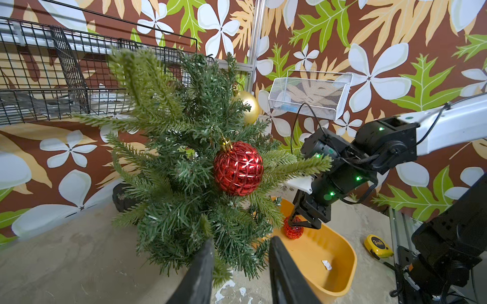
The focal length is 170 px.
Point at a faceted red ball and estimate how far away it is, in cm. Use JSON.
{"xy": [239, 169], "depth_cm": 16.2}
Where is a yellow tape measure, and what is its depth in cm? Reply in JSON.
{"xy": [378, 246], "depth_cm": 46.9}
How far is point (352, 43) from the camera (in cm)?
60.4
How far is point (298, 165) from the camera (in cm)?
18.1
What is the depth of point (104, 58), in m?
0.407
